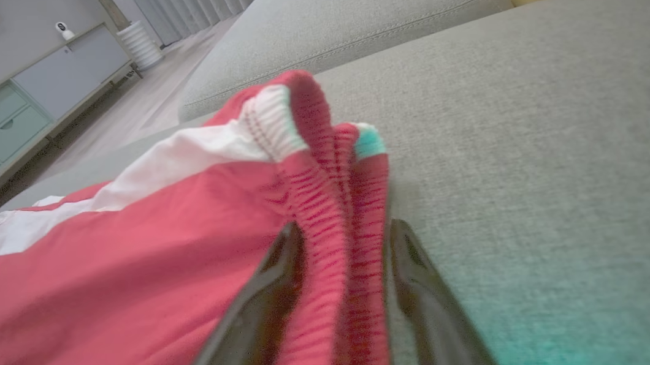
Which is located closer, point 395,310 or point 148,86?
point 395,310

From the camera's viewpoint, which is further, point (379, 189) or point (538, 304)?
point (379, 189)

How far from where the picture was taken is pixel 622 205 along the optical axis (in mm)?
81

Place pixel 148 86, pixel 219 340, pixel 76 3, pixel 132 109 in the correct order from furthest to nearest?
1. pixel 76 3
2. pixel 148 86
3. pixel 132 109
4. pixel 219 340

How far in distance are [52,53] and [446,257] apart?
2.921m

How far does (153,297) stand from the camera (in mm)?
112

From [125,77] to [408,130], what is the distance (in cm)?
353.6

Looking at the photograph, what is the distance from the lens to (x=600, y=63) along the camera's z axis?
0.129m

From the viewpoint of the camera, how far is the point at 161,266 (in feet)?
0.374

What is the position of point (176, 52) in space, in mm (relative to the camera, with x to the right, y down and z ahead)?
(-1440, -1260, 3104)

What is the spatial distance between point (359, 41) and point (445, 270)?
0.399 metres

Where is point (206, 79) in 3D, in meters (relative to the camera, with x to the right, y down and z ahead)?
(-0.192, -0.168, 0.517)

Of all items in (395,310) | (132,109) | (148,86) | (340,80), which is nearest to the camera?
(395,310)

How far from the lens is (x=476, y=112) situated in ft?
0.442

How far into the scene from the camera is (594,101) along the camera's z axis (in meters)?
0.113

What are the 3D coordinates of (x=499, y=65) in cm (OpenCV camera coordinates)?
(9.2, -6.2, 15.8)

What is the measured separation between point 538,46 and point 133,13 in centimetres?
426.2

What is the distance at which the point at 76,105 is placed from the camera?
2.221 metres

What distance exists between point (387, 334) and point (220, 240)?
0.220ft

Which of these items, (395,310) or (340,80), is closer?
(395,310)

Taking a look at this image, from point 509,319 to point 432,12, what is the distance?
0.423m

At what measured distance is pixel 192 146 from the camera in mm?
131

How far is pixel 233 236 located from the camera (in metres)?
0.111
